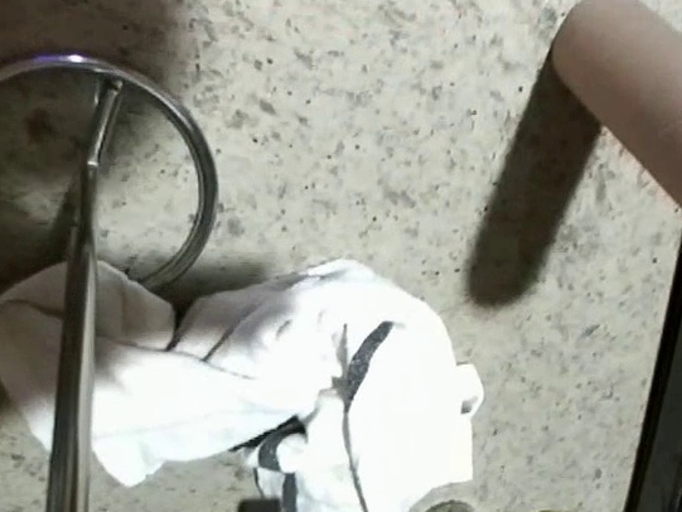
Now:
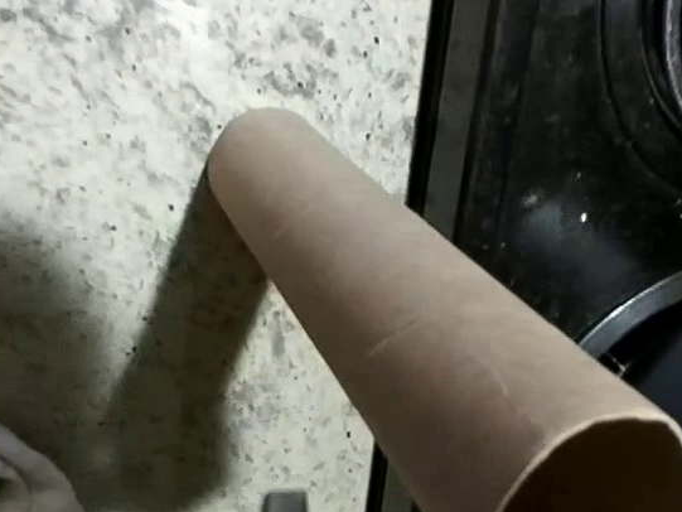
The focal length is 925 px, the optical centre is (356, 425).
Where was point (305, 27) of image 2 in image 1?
out of view
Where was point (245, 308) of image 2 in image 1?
[574, 164]
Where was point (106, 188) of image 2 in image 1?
[470, 81]
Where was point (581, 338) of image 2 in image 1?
out of view
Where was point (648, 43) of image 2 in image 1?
out of view
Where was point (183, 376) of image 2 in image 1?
[522, 227]
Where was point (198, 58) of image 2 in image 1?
out of view
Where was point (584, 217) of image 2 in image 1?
out of view
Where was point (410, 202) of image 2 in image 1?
out of view
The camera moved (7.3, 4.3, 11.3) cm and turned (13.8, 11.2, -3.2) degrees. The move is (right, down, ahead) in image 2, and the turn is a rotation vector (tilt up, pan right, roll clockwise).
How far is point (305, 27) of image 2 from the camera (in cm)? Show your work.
In image 1: out of view, so can't triangulate
Depth by eye ≈ 38.2 cm
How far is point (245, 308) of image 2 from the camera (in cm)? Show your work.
In image 1: (574, 164)
Lens distortion: small
With the camera's turn undone = (574, 164) rotated by (-13.8, -11.2, 3.2) degrees = (391, 404)
Shift in x = 391 − 245 = 146 px
Pixels from centre = 391 − 356 = 35 px
Depth = (focal length × move right − pixels from centre × move ahead) ÷ shift = (925 × 7.3 − 35 × 11.3) ÷ 146 = (6752.5 − 395.5) ÷ 146 = 6357 ÷ 146 = 43.5 cm
